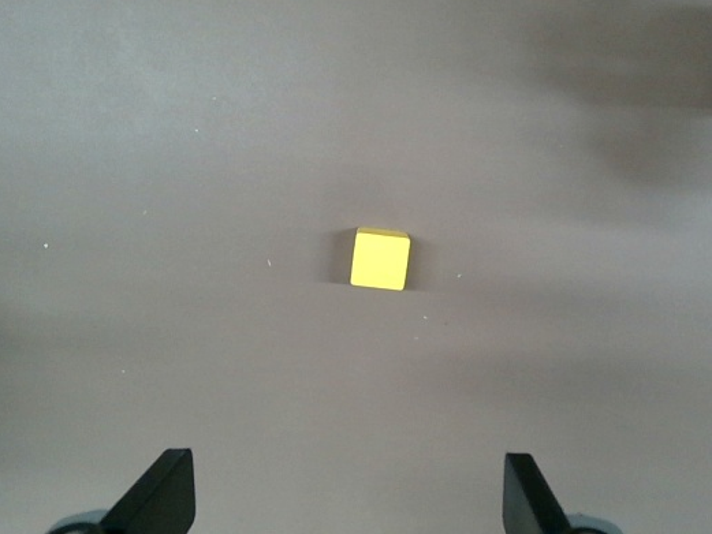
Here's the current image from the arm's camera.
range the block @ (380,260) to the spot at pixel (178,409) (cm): 28
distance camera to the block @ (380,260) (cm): 49
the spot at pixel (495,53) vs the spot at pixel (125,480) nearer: spot at pixel (495,53)
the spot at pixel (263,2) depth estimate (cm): 49
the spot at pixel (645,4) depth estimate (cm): 48
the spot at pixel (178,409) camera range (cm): 57
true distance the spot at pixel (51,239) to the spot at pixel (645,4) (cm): 62
